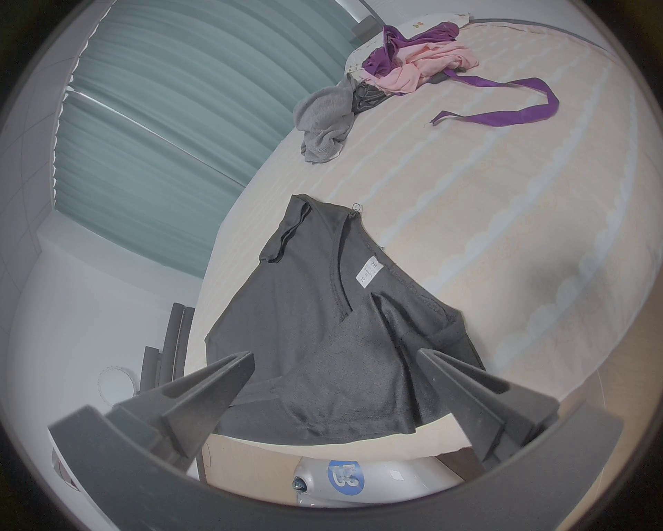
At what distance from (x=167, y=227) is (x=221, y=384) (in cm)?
244.1

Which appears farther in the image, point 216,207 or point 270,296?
point 216,207

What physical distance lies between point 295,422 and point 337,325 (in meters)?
0.132

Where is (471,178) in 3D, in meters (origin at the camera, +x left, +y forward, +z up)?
(-0.142, 0.141, 0.088)

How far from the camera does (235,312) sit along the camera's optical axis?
0.402 meters

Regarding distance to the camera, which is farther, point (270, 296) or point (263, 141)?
point (263, 141)

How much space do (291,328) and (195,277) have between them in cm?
285.1

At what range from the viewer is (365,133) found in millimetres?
316

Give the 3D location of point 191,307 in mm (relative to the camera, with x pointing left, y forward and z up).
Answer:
(1829, 1950, -543)

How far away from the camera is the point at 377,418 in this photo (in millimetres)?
116

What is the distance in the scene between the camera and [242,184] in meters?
1.513

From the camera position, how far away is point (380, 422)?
0.371ft

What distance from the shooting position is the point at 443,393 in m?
0.062

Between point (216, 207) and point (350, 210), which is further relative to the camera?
point (216, 207)

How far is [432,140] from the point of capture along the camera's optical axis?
192 mm

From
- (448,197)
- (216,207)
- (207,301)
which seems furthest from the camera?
(216,207)

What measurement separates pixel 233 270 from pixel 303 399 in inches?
19.78

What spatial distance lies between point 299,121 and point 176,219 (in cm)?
201.5

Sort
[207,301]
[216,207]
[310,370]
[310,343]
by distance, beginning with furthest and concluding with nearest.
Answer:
[216,207]
[207,301]
[310,343]
[310,370]

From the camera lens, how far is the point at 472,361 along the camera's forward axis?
3.70 inches

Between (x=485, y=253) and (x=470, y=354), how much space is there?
0.079m

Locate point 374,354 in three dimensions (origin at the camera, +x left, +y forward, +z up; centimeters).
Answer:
(-3.7, 14.2, -7.6)

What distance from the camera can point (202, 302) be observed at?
2.651 feet
